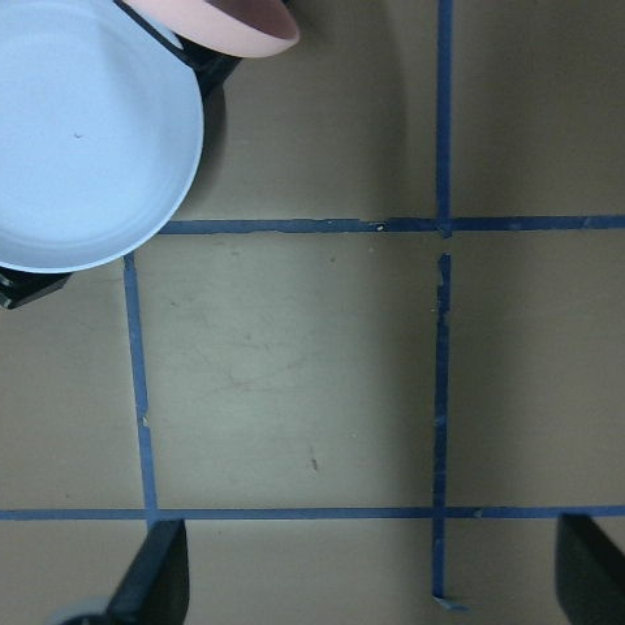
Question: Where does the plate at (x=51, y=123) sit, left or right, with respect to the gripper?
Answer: left

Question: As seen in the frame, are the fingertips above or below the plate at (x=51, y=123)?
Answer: below

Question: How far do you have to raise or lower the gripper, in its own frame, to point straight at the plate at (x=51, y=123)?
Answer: up 15.9 centimetres

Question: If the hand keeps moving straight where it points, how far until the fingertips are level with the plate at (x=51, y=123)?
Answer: around 26.9 centimetres

